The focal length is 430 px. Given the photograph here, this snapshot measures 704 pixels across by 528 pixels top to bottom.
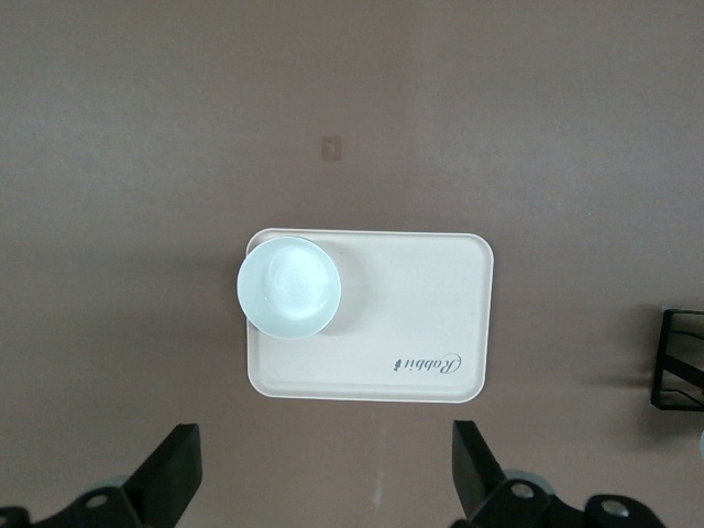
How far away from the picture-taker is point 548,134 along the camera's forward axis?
51.0 centimetres

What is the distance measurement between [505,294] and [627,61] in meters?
0.308

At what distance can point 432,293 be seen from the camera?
0.540 meters

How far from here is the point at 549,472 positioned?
0.572 metres

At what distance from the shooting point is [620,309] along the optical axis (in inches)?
21.21

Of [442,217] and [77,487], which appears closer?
[442,217]

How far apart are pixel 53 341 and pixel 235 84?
414 millimetres

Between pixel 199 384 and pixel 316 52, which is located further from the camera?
pixel 199 384

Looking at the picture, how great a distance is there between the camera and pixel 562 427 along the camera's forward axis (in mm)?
563

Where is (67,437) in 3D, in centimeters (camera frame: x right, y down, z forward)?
(-39.6, 23.2, 58.2)

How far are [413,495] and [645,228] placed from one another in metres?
0.461

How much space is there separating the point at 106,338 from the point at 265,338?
0.700 ft

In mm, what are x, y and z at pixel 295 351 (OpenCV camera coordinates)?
(-78, 108, 556)

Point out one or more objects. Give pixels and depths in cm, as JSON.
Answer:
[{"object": "bowl", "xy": [289, 289], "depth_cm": 53.0}, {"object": "tray", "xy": [418, 318], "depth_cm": 54.5}]

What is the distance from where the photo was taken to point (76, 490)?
1.944 ft

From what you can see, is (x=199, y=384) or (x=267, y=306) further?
(x=199, y=384)

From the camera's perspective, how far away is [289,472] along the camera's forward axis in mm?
581

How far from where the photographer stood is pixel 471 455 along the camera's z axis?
123 millimetres
